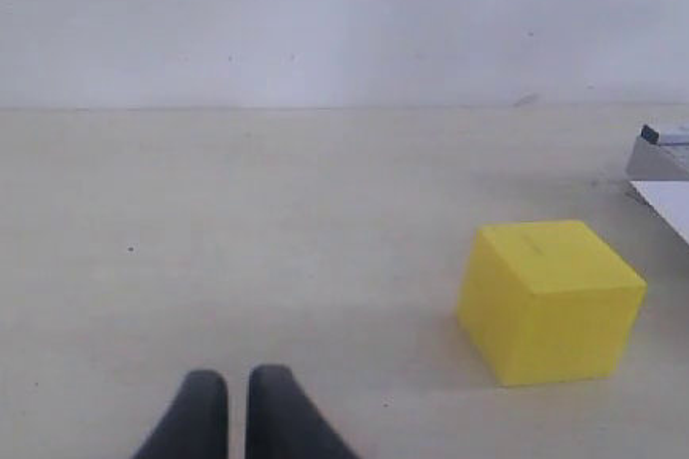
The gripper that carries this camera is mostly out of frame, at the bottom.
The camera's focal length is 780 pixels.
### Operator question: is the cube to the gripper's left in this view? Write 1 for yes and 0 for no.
0

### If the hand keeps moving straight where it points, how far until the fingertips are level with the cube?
23.1 centimeters

